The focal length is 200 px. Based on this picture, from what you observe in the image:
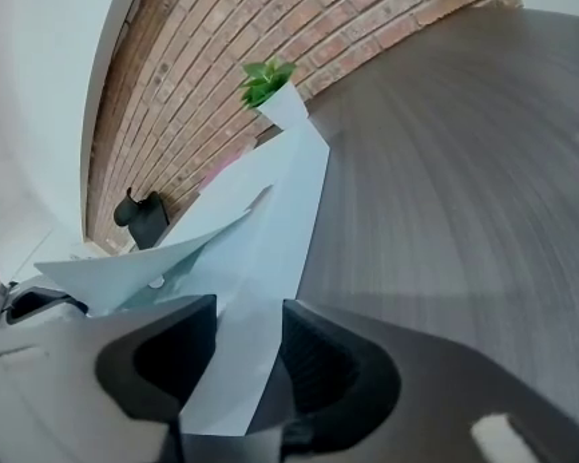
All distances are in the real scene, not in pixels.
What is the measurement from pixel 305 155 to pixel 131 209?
1.29 meters

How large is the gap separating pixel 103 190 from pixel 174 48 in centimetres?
153.8

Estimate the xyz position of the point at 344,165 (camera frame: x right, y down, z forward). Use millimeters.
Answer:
(66, -75, 227)

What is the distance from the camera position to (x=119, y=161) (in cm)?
93.5

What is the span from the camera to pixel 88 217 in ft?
6.55

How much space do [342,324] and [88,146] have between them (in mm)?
1509

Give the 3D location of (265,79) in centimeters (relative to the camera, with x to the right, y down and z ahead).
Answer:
(-4.2, -33.0, 36.4)

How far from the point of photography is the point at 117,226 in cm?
183.1

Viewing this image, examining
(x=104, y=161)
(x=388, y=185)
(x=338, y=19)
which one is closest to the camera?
(x=388, y=185)

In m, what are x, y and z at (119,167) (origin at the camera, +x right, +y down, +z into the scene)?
(-1.108, -0.392, 0.989)

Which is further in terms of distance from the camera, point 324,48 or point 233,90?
point 233,90

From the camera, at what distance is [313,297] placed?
0.15m

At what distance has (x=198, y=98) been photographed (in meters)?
0.58

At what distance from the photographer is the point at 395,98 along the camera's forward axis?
23.9 centimetres

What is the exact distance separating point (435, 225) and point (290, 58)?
589 millimetres

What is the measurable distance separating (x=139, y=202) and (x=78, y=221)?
2086 mm

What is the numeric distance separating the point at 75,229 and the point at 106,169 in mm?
2806

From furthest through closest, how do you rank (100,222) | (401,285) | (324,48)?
(100,222) → (324,48) → (401,285)

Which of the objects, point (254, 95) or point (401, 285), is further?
point (254, 95)

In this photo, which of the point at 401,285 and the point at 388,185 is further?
the point at 388,185

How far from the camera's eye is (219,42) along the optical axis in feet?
1.38

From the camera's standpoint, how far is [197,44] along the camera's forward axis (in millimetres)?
427

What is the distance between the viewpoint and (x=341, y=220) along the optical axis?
180 millimetres
